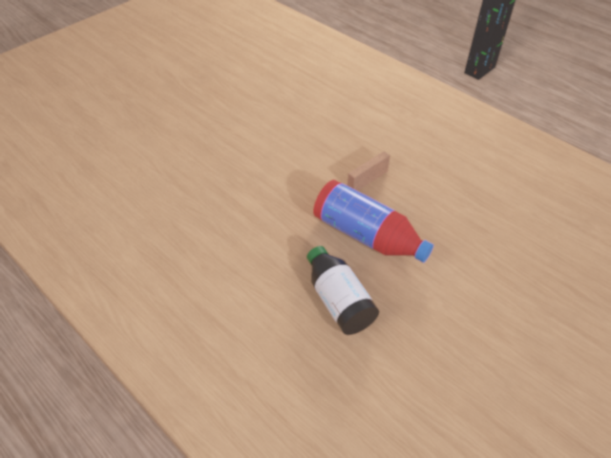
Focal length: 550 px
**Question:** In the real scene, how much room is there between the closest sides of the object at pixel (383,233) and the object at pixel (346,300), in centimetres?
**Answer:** 4.6

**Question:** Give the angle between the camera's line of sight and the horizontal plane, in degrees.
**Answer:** 49

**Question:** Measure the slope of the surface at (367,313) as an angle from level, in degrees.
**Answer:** 89

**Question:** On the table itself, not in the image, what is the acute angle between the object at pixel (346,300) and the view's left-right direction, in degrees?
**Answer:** 63

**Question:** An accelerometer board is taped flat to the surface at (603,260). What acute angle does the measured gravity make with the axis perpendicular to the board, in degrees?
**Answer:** 0

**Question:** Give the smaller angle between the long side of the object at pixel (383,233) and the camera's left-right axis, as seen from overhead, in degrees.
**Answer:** 37

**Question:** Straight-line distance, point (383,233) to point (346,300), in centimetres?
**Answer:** 12.5

